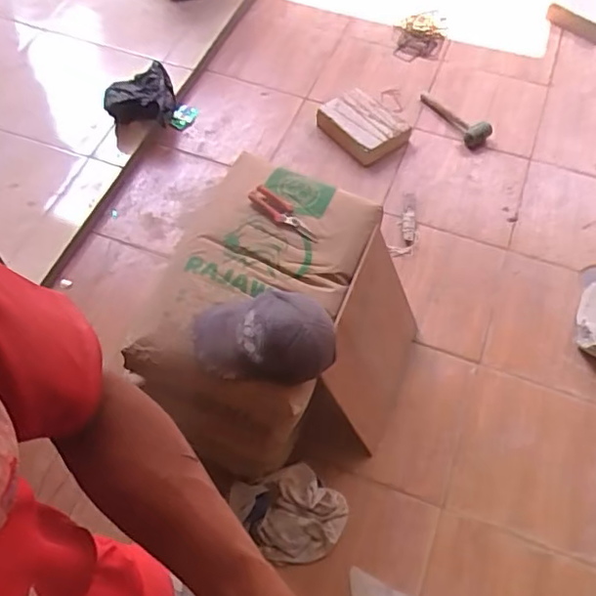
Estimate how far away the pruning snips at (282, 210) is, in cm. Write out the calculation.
Opposite edges: (250, 192), (316, 240)
True size ≈ 17.7 cm
Apparent size = sqrt((316 - 250)^2 + (240 - 192)^2) = 82 px
Focal length ≈ 600 px
Depth = focal length * true size / apparent size = 600 * 17.7 / 82 = 129.5 cm
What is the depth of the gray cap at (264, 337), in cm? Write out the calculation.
Opposite edges: (192, 327), (336, 343)
True size ≈ 26.9 cm
Apparent size = sqrt((336 - 192)^2 + (343 - 327)^2) = 145 px
Depth = focal length * true size / apparent size = 600 * 26.9 / 145 = 111.3 cm
